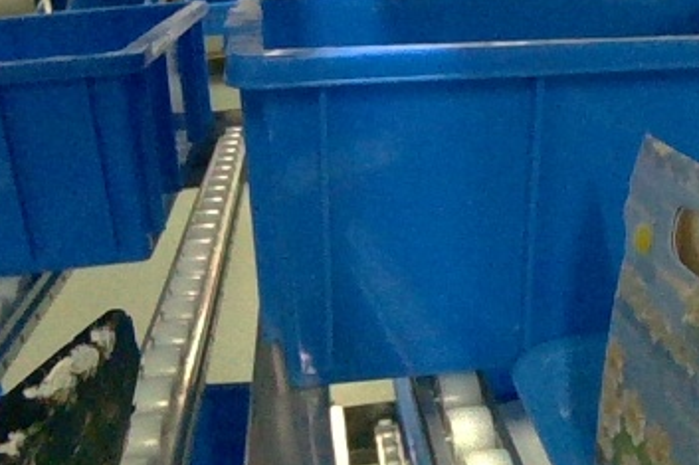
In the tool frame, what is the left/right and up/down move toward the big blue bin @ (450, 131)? 1.7 cm right, 10.8 cm down
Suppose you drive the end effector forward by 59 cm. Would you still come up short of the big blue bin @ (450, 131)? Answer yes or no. no
